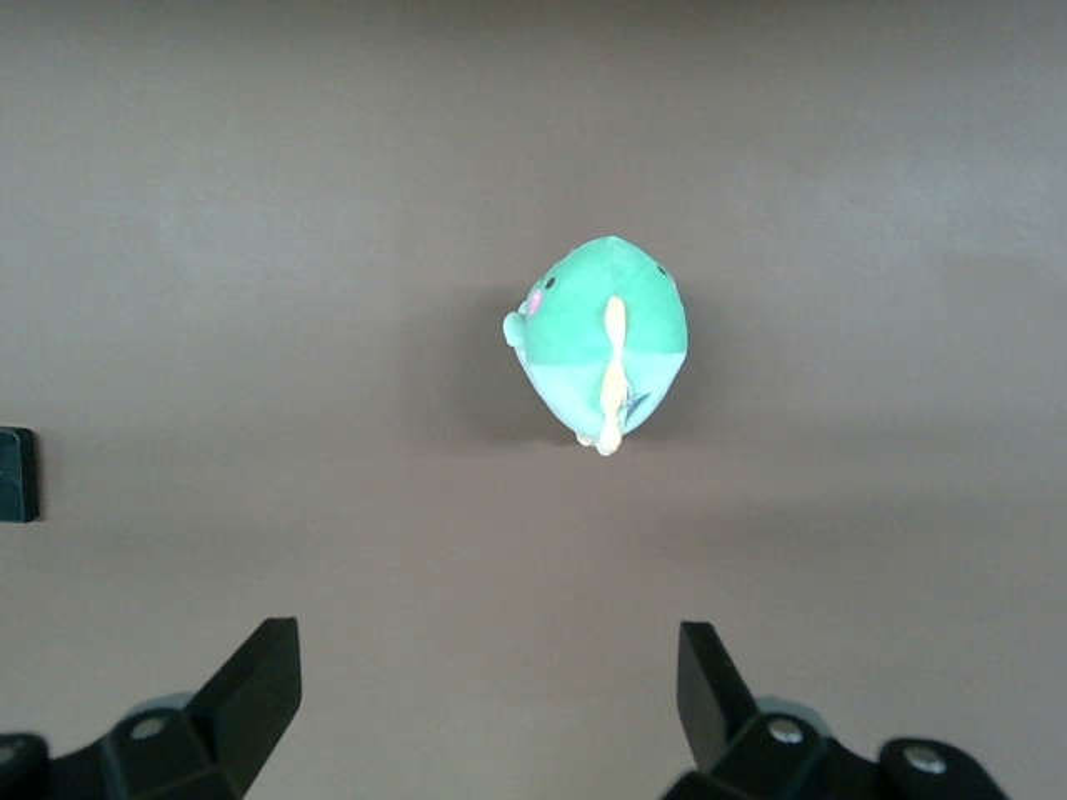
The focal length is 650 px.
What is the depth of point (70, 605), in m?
0.593
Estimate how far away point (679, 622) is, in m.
0.590
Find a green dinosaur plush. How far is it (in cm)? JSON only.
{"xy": [597, 334], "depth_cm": 37.6}
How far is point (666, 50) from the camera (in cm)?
51.9
